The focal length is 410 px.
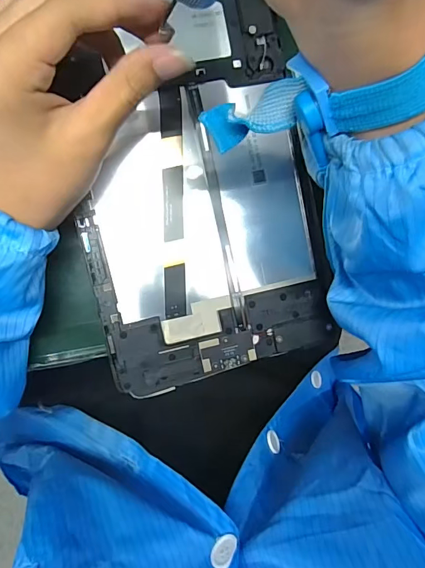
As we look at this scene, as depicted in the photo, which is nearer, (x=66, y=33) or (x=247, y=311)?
(x=66, y=33)

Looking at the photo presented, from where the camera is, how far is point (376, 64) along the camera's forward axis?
0.455 feet

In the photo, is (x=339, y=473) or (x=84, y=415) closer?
(x=339, y=473)

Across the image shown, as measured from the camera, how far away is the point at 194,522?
0.867 ft

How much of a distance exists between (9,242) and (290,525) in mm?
224

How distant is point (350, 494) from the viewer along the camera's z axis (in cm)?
24.9

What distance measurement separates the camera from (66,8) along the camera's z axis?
0.539 ft

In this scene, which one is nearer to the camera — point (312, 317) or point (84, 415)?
point (312, 317)

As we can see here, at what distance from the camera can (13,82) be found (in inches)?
6.48

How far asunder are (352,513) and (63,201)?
9.43 inches

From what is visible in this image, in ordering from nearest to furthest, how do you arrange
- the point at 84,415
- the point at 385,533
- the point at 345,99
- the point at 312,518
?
1. the point at 345,99
2. the point at 385,533
3. the point at 312,518
4. the point at 84,415

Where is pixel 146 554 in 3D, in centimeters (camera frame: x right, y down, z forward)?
(-4.0, 16.3, 24.0)

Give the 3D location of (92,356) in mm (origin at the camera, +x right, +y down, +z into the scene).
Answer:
(-85, 52, 286)

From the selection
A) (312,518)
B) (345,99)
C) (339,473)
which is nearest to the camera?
(345,99)

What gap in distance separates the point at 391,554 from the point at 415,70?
22.0cm

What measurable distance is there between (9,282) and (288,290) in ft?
0.56

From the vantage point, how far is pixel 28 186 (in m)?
0.20

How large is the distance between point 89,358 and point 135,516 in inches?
4.35

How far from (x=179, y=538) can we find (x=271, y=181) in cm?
23.5

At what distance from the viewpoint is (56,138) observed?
0.19 meters

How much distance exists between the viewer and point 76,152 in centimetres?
19.3

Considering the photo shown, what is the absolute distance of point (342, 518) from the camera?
23.4 cm

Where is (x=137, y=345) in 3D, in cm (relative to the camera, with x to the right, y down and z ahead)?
(-4.9, 4.0, 26.1)
